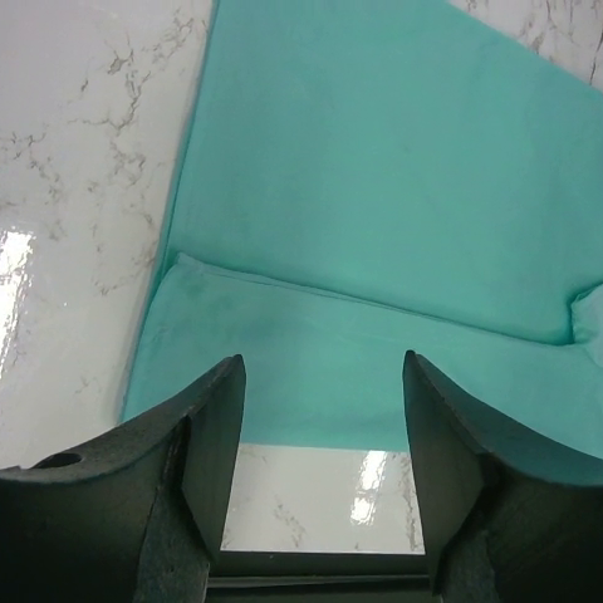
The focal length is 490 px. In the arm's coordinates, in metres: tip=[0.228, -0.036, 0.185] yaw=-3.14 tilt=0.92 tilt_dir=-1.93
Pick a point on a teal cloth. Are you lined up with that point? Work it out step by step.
Teal cloth: pixel (388, 156)
Going straight down, the gripper lands at: (204, 323)
Gap right in the picture ≈ 0.132 m
Gap up in the picture ≈ 0.117 m
Picture right, in the arm's axes = (cos(yaw), sin(yaw)) = (cos(-3.14), sin(-3.14)) = (-1.000, -0.002)
Picture up, in the arm's axes = (-sin(yaw), cos(yaw)) = (0.002, -1.000)
Move = gap right × picture right + gap up × picture up = 0.132 × (-1.000, -0.002) + 0.117 × (0.002, -1.000) = (-0.132, -0.117) m
Target = tip + move = (0.228, -0.036) + (-0.132, -0.117) = (0.096, -0.153) m
Length of the move = √((-0.132)² + (-0.117)²) = 0.176 m
Lined up (within 0.02 m)? 0.176 ≥ 0.02, so no
